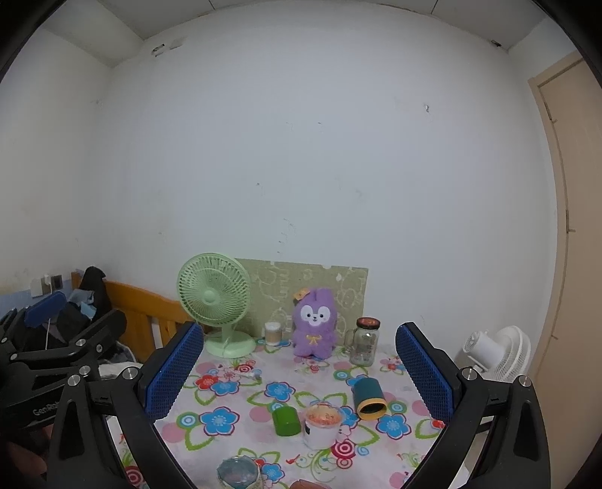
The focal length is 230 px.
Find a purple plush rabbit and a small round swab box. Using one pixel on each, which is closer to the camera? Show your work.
Purple plush rabbit: pixel (314, 326), depth: about 67.7 cm
Small round swab box: pixel (273, 333), depth: about 74.6 cm
Compare the depths: 67.7 < 74.6
Closer: purple plush rabbit
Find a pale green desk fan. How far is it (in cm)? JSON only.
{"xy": [215, 301], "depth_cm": 57.5}
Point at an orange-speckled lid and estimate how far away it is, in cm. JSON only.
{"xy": [323, 422], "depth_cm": 32.9}
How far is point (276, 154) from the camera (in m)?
0.730
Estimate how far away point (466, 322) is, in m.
0.721
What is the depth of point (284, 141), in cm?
72.2
